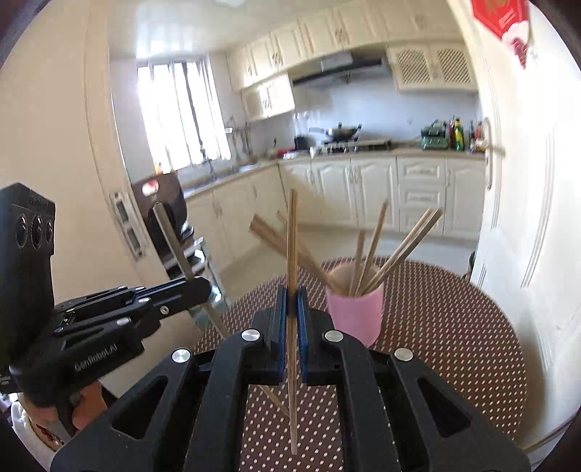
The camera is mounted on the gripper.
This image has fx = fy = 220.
At which pixel can you see a pink cup, and how far away, in feet?
x=357, y=312, 1 ft
Say whether pixel x=129, y=82 sits closer to the lens than the table at x=453, y=327 does. Return a boolean.
false
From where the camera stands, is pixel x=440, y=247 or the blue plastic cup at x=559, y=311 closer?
not found
